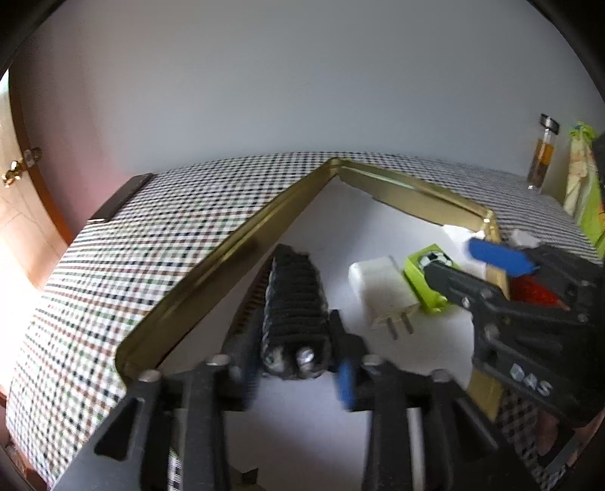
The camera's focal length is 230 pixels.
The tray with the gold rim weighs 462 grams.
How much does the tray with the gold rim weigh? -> 462 grams
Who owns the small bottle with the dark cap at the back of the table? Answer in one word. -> Unknown
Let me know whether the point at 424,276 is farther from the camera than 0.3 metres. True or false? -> false
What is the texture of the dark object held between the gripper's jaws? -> Ridged, with raised bands
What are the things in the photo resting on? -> They are on a table covered with a checked cloth.
